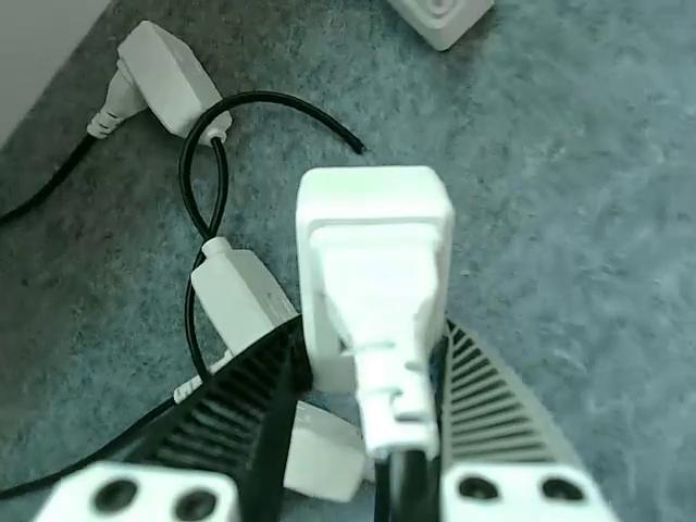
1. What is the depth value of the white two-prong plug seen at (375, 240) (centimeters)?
10.5 cm.
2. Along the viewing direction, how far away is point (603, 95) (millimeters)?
185 mm.
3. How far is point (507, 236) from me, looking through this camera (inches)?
7.5 in.
